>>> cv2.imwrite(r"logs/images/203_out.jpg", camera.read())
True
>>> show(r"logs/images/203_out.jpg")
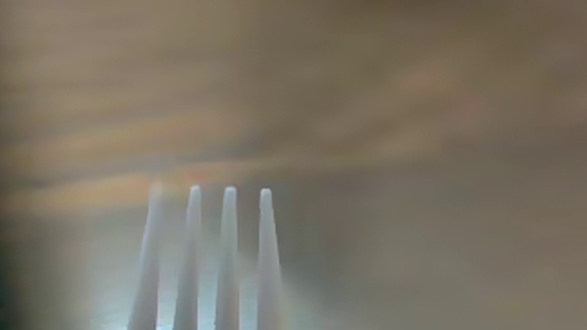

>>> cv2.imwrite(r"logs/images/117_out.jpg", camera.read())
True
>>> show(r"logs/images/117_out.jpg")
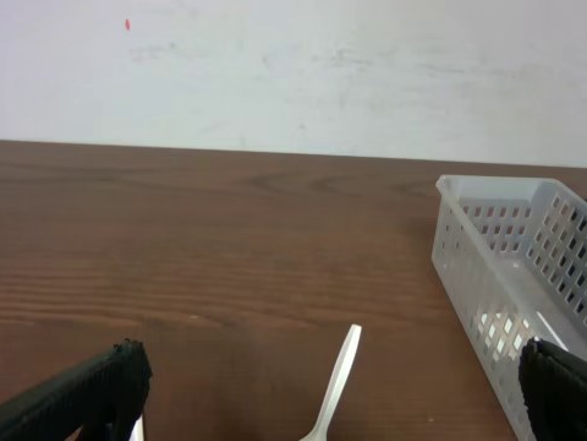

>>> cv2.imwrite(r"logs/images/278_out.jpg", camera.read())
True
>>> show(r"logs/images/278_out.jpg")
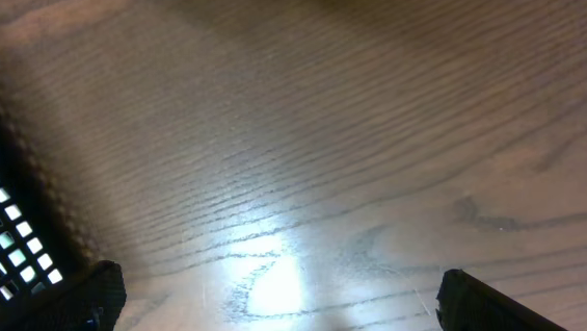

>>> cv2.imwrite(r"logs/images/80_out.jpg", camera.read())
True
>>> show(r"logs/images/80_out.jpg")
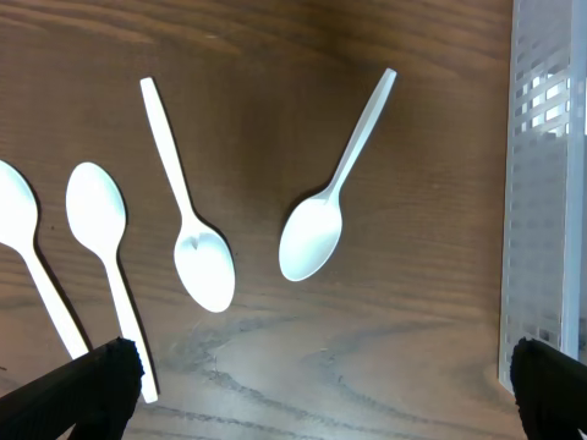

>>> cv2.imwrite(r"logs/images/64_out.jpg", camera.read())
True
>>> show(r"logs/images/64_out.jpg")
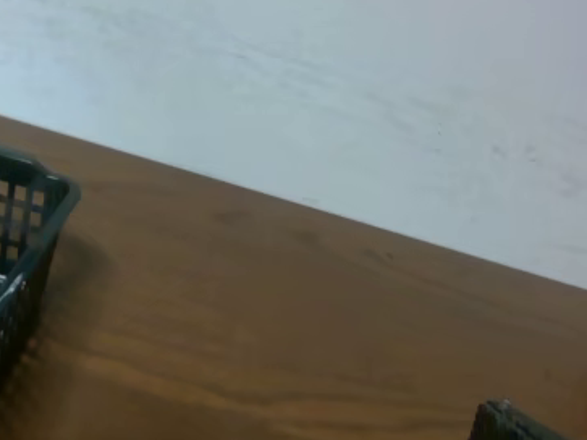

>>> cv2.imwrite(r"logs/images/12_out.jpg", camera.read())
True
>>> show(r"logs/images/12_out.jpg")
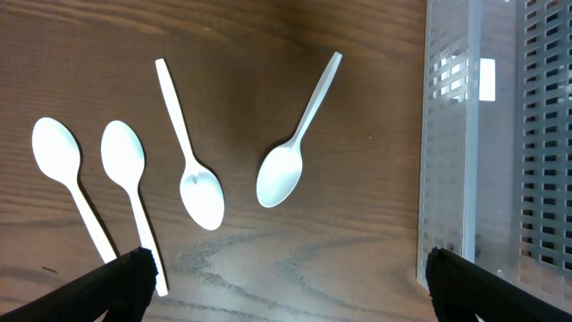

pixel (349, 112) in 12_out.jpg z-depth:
29.4 cm
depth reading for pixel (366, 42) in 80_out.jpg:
29.0 cm
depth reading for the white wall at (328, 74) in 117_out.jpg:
55.0 cm
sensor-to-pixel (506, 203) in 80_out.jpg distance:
28.4 cm
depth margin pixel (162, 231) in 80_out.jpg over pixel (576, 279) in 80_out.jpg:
8.3 cm
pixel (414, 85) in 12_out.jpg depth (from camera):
30.1 cm
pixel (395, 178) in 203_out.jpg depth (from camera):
28.3 cm
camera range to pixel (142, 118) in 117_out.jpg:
59.4 cm
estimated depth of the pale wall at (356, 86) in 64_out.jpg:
57.2 cm
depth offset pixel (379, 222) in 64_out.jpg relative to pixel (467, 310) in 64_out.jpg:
10.1 cm
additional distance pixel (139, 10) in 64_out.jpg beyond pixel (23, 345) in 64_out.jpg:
22.6 cm
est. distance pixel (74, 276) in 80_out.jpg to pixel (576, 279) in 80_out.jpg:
31.1 cm
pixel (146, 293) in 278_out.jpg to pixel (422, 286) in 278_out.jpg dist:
19.6 cm
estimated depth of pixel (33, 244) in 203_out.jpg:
27.9 cm
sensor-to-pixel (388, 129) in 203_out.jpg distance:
28.3 cm
